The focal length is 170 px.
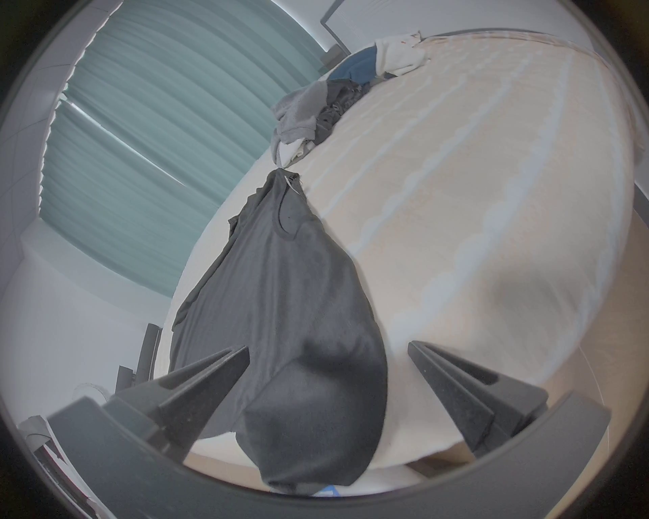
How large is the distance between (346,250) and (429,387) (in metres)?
0.114

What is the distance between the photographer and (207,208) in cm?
147.7

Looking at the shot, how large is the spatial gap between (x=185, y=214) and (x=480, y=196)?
80.03 inches

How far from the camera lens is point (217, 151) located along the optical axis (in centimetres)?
119.8

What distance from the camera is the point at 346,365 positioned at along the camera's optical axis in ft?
0.306

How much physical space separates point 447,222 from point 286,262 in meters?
0.159

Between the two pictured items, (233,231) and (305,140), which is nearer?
(305,140)

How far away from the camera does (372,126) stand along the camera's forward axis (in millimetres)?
230

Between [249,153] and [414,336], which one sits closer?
[414,336]

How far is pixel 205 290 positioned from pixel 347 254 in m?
0.401

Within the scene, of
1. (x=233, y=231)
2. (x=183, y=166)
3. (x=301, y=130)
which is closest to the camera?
(x=301, y=130)

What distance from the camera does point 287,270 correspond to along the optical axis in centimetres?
18.8

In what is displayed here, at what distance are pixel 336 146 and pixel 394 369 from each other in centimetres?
32.3

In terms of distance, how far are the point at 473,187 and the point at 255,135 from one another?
165.3 cm

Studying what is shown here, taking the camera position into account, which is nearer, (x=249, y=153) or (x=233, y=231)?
(x=233, y=231)

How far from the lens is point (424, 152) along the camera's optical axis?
13.8 centimetres

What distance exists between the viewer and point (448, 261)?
0.296 ft

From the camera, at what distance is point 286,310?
0.159m

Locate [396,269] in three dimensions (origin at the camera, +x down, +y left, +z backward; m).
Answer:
(0.007, -0.048, -0.111)

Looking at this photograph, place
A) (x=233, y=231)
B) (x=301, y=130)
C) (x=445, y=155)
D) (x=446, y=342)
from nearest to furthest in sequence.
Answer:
(x=446, y=342)
(x=445, y=155)
(x=301, y=130)
(x=233, y=231)

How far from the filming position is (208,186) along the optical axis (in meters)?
1.357

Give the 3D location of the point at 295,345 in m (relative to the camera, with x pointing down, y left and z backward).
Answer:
(0.068, 0.023, -0.129)

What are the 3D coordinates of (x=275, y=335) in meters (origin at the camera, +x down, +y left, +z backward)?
(0.071, 0.045, -0.153)
